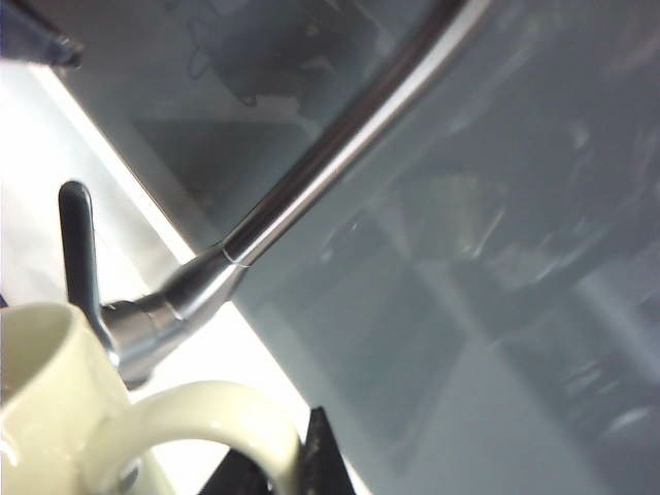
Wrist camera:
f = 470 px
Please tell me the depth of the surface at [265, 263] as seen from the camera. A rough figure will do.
About 37 cm.
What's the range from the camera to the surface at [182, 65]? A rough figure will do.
About 35 cm.
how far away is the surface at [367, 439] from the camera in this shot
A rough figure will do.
About 37 cm.
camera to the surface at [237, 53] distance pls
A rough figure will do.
About 33 cm.
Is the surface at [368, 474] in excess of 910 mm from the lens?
No.
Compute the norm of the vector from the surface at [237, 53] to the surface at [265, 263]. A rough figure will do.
About 15 cm.
